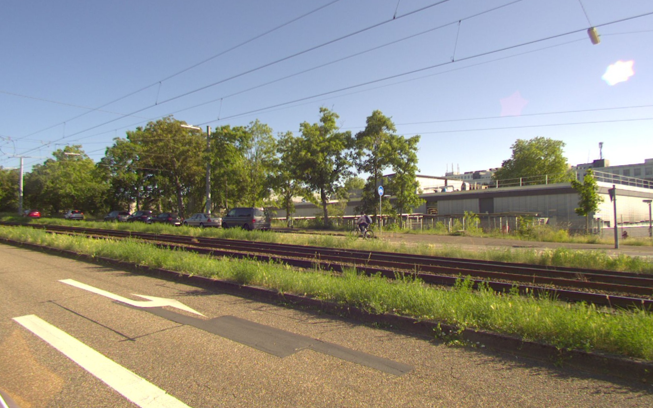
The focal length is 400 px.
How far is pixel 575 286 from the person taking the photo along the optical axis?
8.56 metres

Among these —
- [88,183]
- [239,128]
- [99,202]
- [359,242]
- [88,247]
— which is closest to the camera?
[88,247]

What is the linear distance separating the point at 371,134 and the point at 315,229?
9.18 meters

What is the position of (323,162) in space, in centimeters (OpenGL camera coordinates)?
(-21, 323, -3224)

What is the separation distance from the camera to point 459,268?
11473 millimetres

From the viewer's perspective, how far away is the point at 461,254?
1298 centimetres

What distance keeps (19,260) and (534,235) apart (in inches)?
1017

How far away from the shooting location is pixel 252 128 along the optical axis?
154ft

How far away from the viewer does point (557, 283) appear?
8769mm

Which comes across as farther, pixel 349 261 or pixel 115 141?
pixel 115 141

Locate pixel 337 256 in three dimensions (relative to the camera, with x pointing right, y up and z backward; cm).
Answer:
(40, -184, -1441)

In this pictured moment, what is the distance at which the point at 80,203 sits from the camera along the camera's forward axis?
73938 millimetres

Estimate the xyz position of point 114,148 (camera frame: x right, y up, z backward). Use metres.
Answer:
(-28.76, 7.31, -54.46)

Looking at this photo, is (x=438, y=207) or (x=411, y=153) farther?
(x=438, y=207)

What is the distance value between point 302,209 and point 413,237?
52.7 metres

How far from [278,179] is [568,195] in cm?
2984

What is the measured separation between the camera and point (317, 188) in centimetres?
3411

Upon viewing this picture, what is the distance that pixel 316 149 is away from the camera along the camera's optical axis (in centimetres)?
3198

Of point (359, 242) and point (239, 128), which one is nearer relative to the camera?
point (359, 242)

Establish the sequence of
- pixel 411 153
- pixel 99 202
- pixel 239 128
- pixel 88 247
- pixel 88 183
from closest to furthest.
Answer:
pixel 88 247 → pixel 411 153 → pixel 239 128 → pixel 99 202 → pixel 88 183

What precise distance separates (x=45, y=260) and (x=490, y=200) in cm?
4578

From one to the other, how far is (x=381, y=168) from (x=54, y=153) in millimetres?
66695

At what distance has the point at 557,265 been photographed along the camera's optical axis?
1101cm
